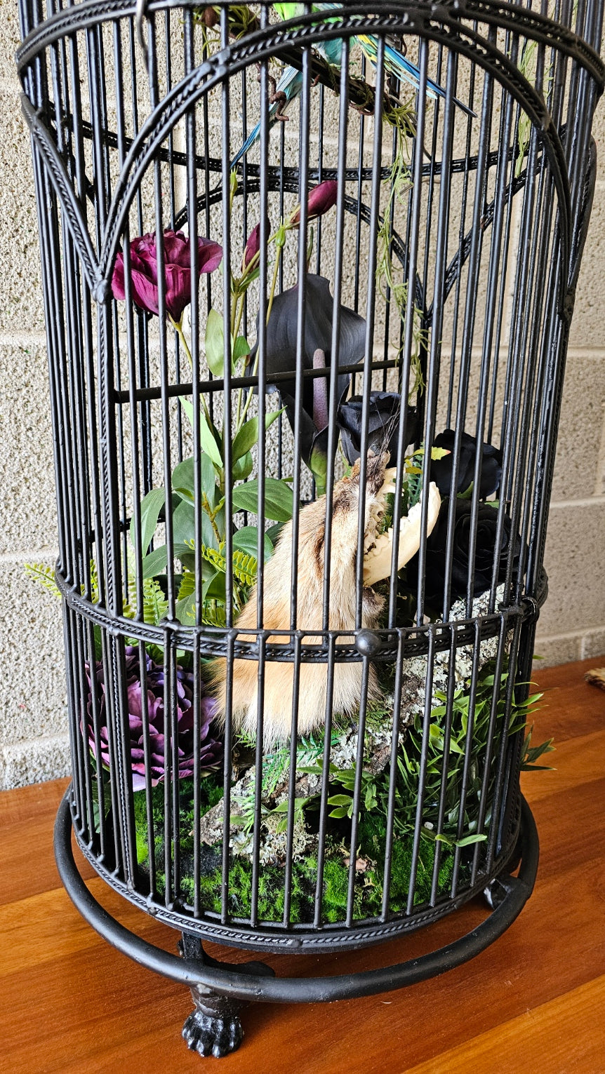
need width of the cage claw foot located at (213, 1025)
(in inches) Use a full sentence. The width of the cage claw foot located at (213, 1025) is 1.7 inches.
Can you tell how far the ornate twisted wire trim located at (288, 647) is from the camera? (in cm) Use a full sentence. The distance between the lens and the ornate twisted wire trim located at (288, 647) is 71.1 centimetres.
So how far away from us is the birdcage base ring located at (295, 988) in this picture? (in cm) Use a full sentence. The birdcage base ring located at (295, 988) appears at a camera distance of 75.3 centimetres.
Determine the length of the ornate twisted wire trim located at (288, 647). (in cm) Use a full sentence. Lengthwise, the ornate twisted wire trim located at (288, 647) comes in at around 32.8 centimetres.
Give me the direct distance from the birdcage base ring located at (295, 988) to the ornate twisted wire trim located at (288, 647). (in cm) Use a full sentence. In the real scene, the birdcage base ring located at (295, 988) and the ornate twisted wire trim located at (288, 647) are separated by 25.7 centimetres, point to point.
